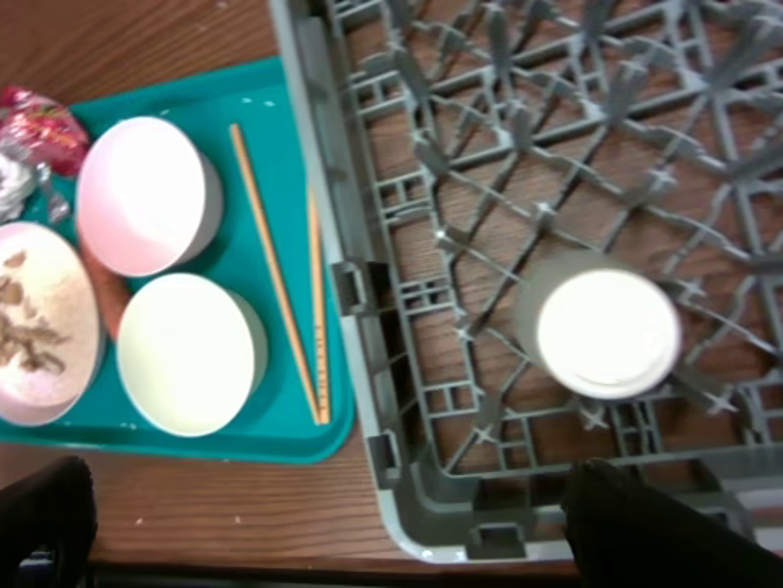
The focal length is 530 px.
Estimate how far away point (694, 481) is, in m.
0.30
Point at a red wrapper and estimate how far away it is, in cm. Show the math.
Pixel: (38, 133)
Opposite edges: (28, 163), (52, 100)
Apparent size = sqrt((52 - 28)**2 + (163 - 100)**2) = 67 px
True size ~ 5.9 cm
Distance from the camera = focal length * true size / apparent size = 530 * 5.9 / 67 = 46.7 cm
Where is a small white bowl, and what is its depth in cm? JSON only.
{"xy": [191, 340], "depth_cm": 40.5}
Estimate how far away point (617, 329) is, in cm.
21.7
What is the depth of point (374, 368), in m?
0.29
